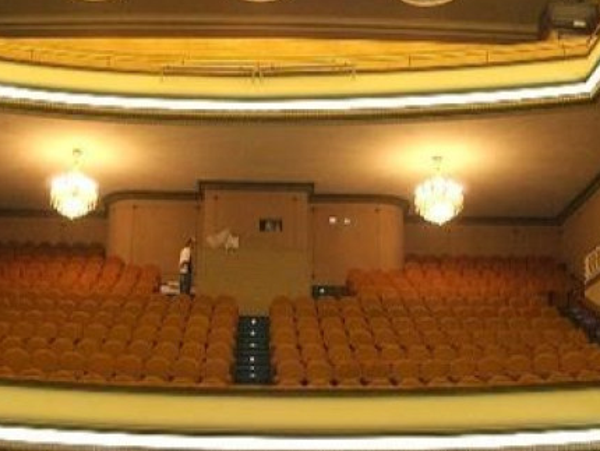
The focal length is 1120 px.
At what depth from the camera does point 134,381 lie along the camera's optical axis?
1226 cm

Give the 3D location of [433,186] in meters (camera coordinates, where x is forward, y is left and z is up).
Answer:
(16.69, -1.96, 0.57)

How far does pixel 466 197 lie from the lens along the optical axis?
19.4m

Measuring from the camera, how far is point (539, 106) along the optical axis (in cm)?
1514

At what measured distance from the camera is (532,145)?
16.8 metres

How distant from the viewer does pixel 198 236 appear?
63.0 feet

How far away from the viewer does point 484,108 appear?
1538cm

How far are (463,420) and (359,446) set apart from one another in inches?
46.1

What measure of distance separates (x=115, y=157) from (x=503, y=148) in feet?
19.6

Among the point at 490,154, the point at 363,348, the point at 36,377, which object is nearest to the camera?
the point at 36,377

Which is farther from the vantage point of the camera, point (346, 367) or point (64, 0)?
point (64, 0)

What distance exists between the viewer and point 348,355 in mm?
14191

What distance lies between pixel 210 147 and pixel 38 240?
492cm

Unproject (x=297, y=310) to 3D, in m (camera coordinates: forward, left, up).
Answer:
(16.44, 0.03, -1.25)

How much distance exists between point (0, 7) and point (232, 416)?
319 inches

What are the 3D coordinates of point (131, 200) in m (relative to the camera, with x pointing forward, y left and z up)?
(19.44, 2.91, 0.43)

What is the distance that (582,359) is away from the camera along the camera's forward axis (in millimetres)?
13617

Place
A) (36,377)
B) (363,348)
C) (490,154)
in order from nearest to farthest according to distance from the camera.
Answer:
(36,377), (363,348), (490,154)

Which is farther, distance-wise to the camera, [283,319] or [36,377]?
[283,319]

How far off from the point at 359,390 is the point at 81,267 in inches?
312

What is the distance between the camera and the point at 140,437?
12.0m

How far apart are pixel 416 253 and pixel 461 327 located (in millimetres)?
4733

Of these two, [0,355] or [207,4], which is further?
[207,4]
